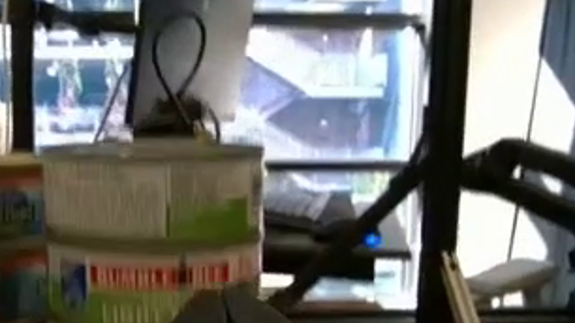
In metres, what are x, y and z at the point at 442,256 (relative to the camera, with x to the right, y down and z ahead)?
(0.192, 0.123, 0.819)

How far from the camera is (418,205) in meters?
0.842

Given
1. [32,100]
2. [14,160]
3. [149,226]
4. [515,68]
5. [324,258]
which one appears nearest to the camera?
[149,226]

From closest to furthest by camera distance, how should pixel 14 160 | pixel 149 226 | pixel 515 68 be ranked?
pixel 149 226
pixel 14 160
pixel 515 68

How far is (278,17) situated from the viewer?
3.620 meters

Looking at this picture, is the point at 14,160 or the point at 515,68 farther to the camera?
the point at 515,68

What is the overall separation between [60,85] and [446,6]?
7.864ft

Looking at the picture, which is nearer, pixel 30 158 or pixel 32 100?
pixel 30 158

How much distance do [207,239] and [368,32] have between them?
3703 millimetres

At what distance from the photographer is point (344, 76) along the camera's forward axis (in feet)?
12.259

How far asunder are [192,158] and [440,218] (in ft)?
2.178

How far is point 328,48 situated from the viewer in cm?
370.5

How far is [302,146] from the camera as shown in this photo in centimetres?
366.9

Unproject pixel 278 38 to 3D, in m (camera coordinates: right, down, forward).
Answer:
(-0.066, -0.704, 3.623)

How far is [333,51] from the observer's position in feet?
12.192

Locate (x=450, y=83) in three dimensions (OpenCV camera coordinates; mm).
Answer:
(192, -93, 803)

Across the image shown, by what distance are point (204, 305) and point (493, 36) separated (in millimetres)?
3575

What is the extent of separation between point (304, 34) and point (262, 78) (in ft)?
1.164

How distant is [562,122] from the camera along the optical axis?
3.363 metres

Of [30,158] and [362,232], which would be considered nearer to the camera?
[30,158]

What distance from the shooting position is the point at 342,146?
12.250 feet

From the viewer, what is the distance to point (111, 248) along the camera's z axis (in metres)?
0.188

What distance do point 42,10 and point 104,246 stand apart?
3.674 feet
